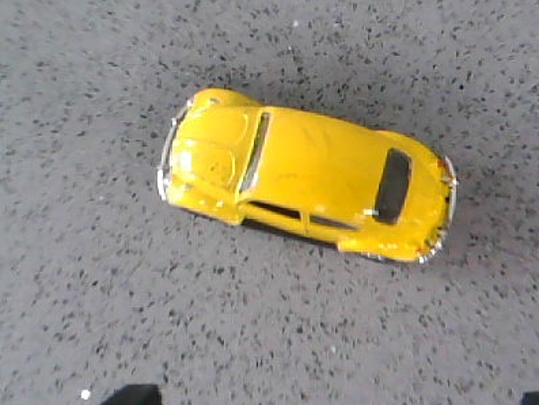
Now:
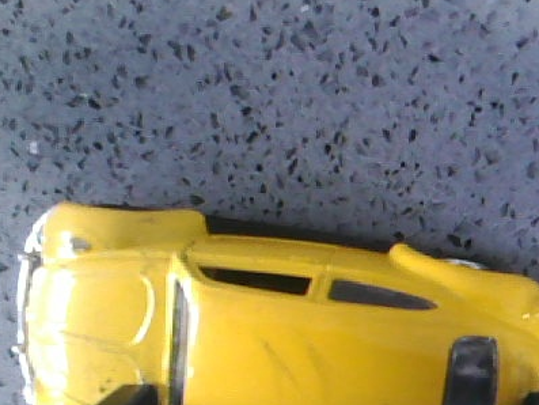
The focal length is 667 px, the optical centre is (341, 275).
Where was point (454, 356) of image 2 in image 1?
[389, 153]
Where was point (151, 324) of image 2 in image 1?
[245, 135]
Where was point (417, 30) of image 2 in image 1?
[388, 41]
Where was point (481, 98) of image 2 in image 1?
[417, 74]
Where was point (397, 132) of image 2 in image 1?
[374, 86]
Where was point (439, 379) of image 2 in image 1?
[382, 160]
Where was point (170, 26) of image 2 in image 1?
[268, 27]
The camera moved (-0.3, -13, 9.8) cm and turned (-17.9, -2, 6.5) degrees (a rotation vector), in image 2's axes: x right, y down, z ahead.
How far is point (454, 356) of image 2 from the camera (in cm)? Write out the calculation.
Same point in image 1: (389, 153)
Lens distortion: small
Without the rotation = (389, 153) rotated by (17.9, 2, -6.5) degrees = (391, -91)
Shift in y = -91 - 356 = -447 px
Pixels from centre = -91 - 275 = -366 px
Depth = (focal length * move down - pixels from centre * move ahead) / shift = (667 * (-13) - (-366) * 9.8) / (-447) = (-8671 - (-3586.8)) / (-447) = -5084.2 / (-447) = 11.4 cm
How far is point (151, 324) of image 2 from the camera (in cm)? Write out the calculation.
Same point in image 1: (245, 135)
Lens distortion: small
Without the rotation = (245, 135) rotated by (17.9, 2, -6.5) degrees = (229, -92)
Shift in y = -92 - 324 = -416 px
Pixels from centre = -92 - 275 = -367 px
Depth = (focal length * move down - pixels from centre * move ahead) / shift = (667 * (-13) - (-367) * 9.8) / (-416) = (-8671 - (-3596.6)) / (-416) = -5074.4 / (-416) = 12.2 cm
